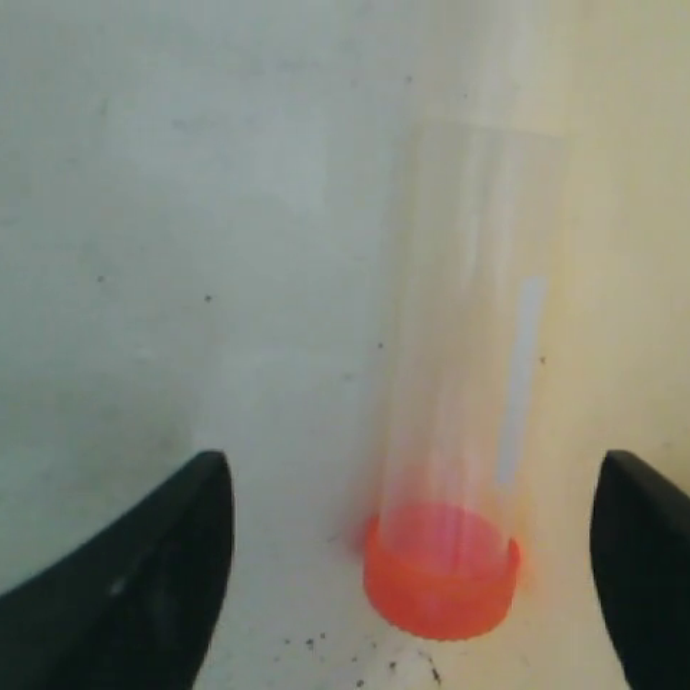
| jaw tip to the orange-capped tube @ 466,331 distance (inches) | 2 |
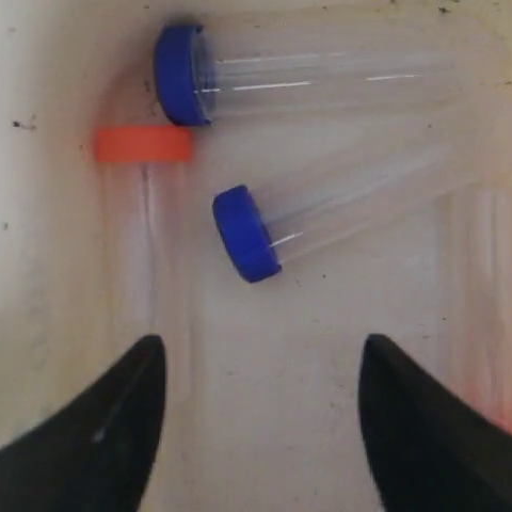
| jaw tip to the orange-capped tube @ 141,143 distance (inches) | 4 |
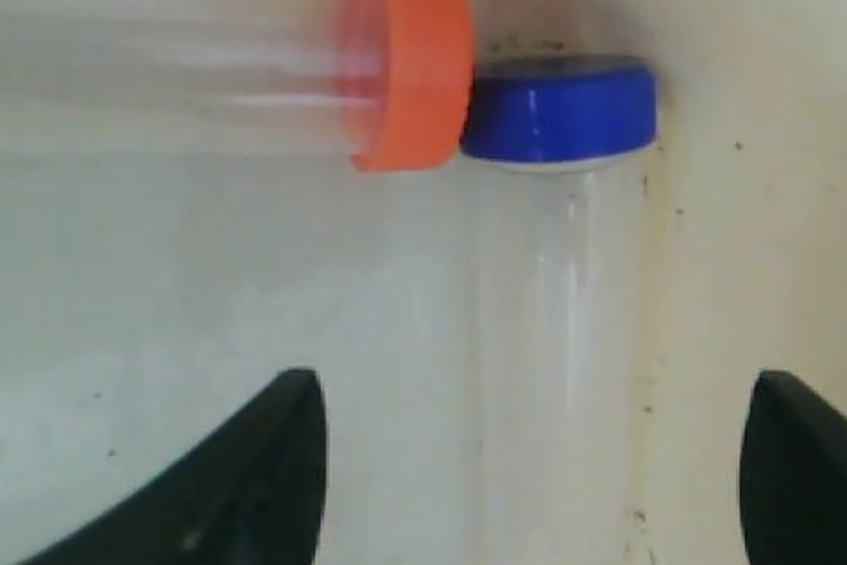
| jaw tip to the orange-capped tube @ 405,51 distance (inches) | 2 |
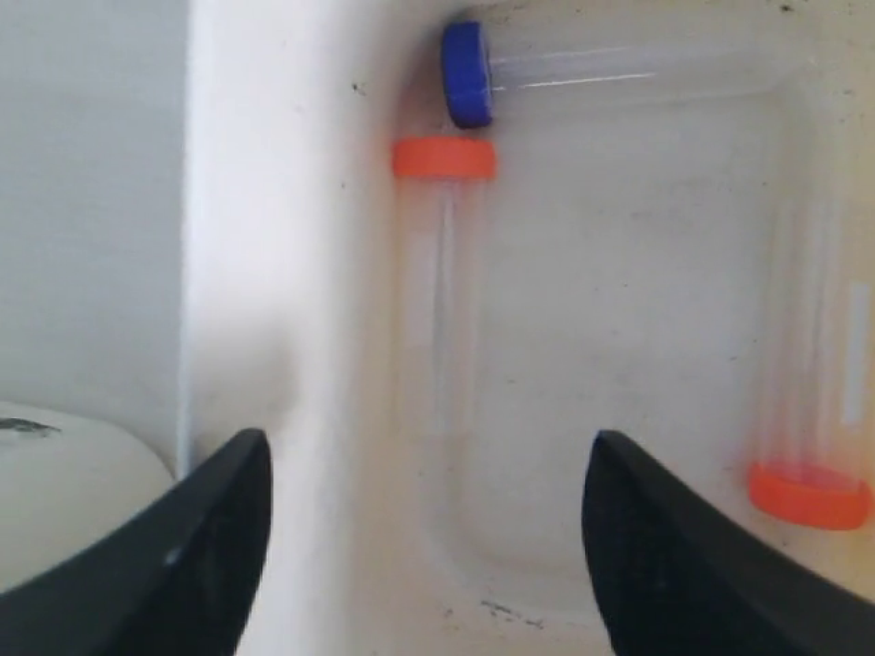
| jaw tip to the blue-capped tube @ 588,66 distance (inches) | 7 |
